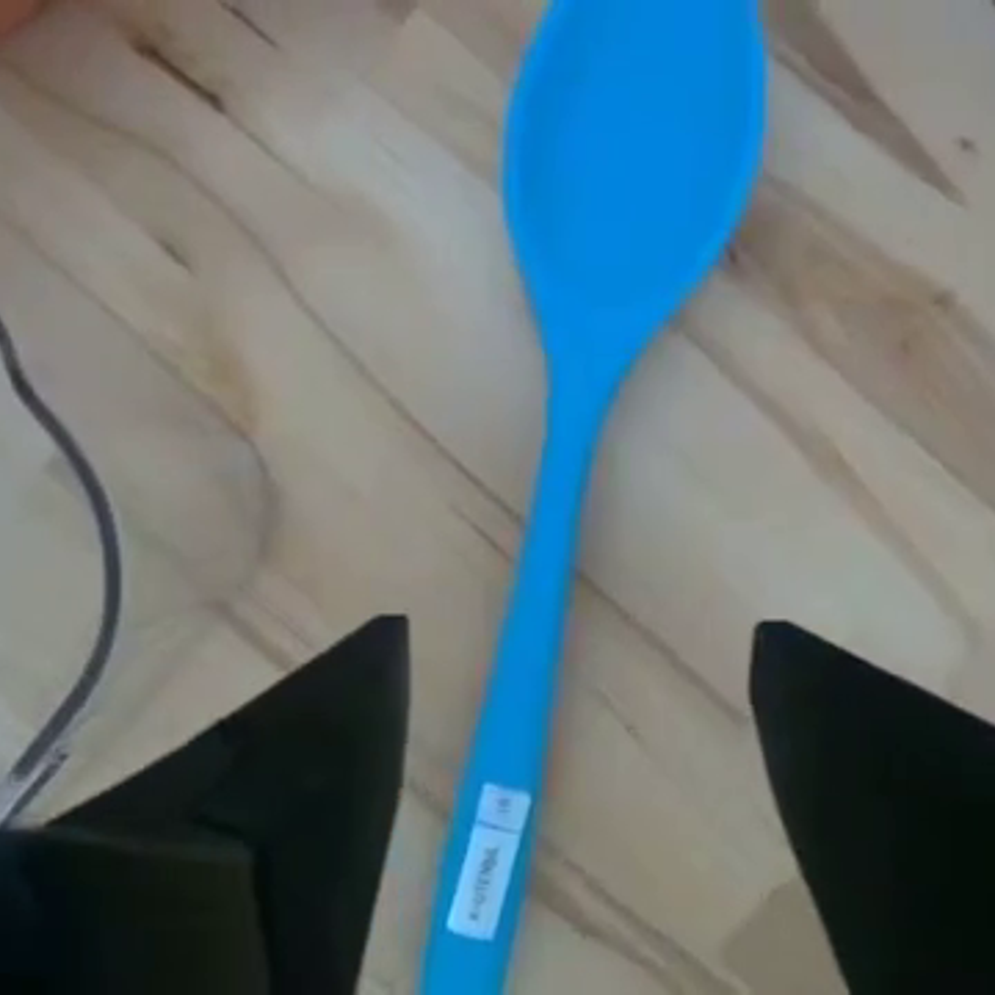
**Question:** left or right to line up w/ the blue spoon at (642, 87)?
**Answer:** To bring the tool in line with the blue spoon at (642, 87), nudge it right.

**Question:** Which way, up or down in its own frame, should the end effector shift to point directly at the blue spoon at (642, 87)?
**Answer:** In the end effector's frame, the vertical direction toward the blue spoon at (642, 87) is up.

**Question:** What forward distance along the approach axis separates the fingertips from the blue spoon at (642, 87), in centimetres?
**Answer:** Moving straight along its axis, the tool tip reaches the level of the blue spoon at (642, 87) after 13.0 centimetres.

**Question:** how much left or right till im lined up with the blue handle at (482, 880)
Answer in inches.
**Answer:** Centering the tool tip on the blue handle at (482, 880) calls for a sideways translation of 0.6 inches left.

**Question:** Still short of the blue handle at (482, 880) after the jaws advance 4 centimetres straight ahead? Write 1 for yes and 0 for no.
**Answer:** 1

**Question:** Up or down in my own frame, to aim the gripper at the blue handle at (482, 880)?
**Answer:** In gripper coordinates, the vertical direction toward the blue handle at (482, 880) is down.

